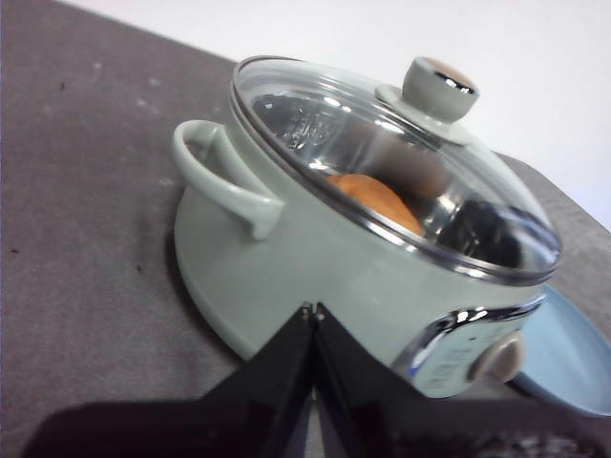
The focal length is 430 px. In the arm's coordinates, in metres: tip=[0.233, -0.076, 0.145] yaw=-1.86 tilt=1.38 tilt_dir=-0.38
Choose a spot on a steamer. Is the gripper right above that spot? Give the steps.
Steamer: pixel (305, 277)
Going straight down, the gripper lands: below the image
Offset right in the image: about 0.015 m
Offset up in the image: about 0.072 m
Image right, in the arm's axes = (cos(yaw), sin(yaw)) = (cos(-1.86), sin(-1.86)) = (-0.285, -0.958)
Image up, in the arm's axes = (-sin(yaw), cos(yaw)) = (0.958, -0.285)
Move = offset right * image right + offset up * image up = 0.015 * (-0.285, -0.958) + 0.072 * (0.958, -0.285) = (0.065, -0.035) m
New position = tip + move = (0.233, -0.076) + (0.065, -0.035) = (0.298, -0.111) m
Distance to move = sqrt(0.065^2 + (-0.035)^2) = 0.074 m
Lined up (within 0.02 m)? 0.074 >= 0.02, so no
